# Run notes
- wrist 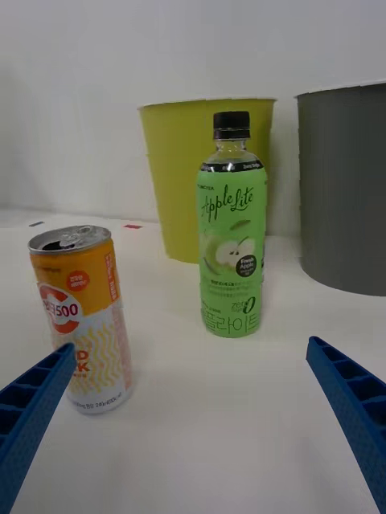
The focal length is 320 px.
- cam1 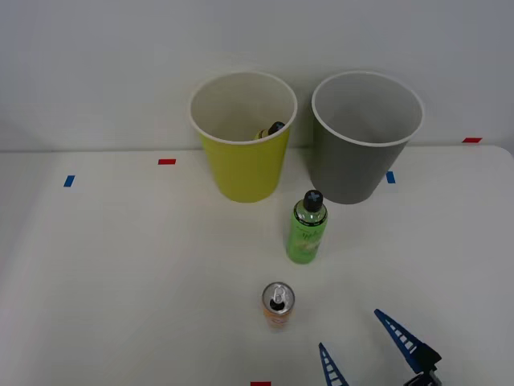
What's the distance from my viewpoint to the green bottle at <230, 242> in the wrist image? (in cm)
Somewhere near 27.3 cm.
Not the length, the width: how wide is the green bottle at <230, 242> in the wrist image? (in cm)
It measures about 6.0 cm.
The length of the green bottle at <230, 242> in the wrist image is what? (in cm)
Roughly 20.6 cm.
